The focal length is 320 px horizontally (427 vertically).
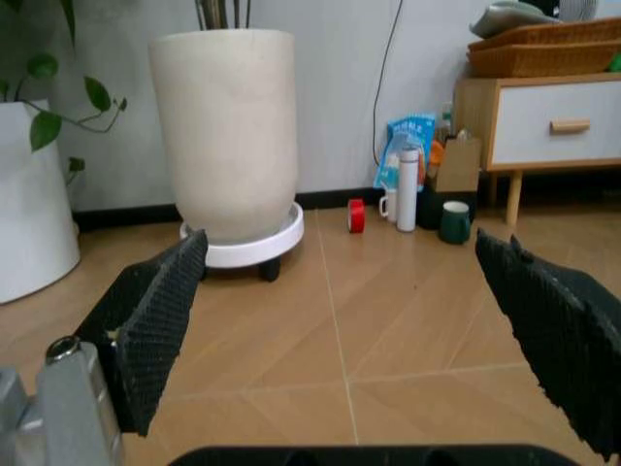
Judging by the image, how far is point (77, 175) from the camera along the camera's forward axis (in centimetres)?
131.7

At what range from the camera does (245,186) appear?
81.2 cm

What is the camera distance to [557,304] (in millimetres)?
86

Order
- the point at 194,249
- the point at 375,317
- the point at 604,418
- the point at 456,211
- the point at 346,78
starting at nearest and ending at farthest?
the point at 604,418 < the point at 194,249 < the point at 375,317 < the point at 456,211 < the point at 346,78

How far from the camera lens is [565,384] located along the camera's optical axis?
0.285 feet

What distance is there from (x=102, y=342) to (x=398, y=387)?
60.5cm

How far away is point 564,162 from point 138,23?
158.4 centimetres

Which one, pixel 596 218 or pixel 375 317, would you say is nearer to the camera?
pixel 375 317

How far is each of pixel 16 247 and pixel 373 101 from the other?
1261 mm

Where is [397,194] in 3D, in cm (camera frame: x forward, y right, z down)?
(113.8, 32.0, -11.1)

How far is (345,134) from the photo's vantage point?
1.321 metres

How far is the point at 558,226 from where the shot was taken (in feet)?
3.674

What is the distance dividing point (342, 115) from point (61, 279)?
1103mm

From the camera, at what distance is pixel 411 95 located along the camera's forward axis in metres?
1.292

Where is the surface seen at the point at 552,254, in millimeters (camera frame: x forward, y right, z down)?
(966, 757, 45)

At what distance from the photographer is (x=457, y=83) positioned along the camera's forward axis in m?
1.259

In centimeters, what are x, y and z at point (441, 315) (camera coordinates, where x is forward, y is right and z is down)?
(75.8, 32.2, 14.4)

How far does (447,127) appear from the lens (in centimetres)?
123.5

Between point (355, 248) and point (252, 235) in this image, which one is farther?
point (355, 248)

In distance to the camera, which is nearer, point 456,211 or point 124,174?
point 456,211

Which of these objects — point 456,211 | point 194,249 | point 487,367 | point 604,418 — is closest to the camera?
point 604,418

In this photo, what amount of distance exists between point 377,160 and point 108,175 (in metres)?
1.156

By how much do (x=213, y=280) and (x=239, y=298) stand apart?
13.1 centimetres
